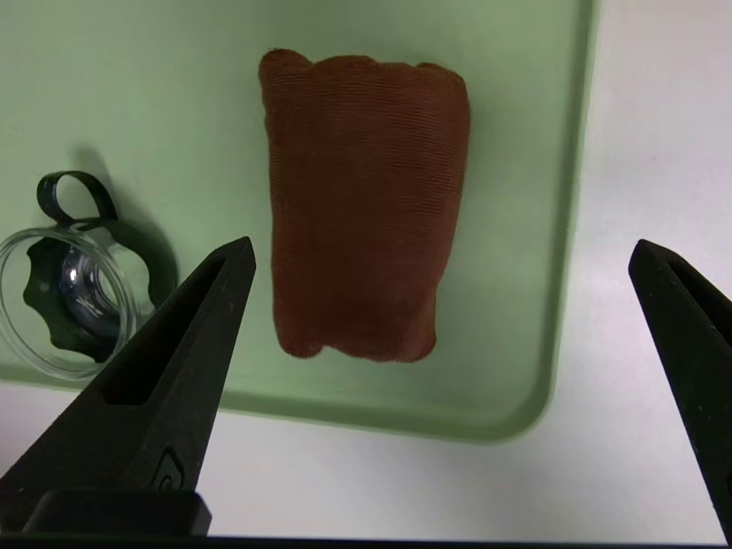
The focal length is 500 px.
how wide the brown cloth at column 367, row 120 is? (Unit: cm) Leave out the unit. 7.3
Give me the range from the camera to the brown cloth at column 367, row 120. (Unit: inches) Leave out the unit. 6.9
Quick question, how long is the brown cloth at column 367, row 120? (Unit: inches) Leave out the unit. 4.4
